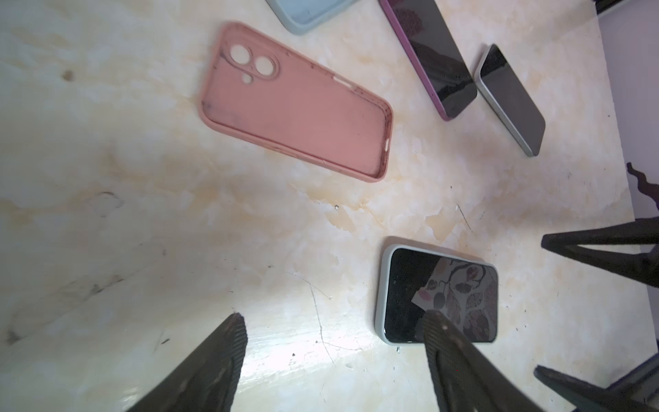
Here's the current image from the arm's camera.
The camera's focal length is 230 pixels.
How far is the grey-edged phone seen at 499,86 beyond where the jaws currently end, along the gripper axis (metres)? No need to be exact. 0.26 m.
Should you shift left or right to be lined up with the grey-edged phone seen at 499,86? Right.
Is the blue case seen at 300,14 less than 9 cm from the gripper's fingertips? No.
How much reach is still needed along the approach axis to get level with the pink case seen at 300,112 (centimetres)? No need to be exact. 13 cm.
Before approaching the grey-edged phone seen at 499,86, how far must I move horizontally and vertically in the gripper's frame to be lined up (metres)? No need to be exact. 0.22 m right; 0.07 m up.
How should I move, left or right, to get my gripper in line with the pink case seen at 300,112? Left.
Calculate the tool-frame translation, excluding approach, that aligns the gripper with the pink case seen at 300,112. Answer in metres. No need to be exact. 0.02 m left; 0.06 m up.
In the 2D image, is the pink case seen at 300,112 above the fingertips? Yes.
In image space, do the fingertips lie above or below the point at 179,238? Below.
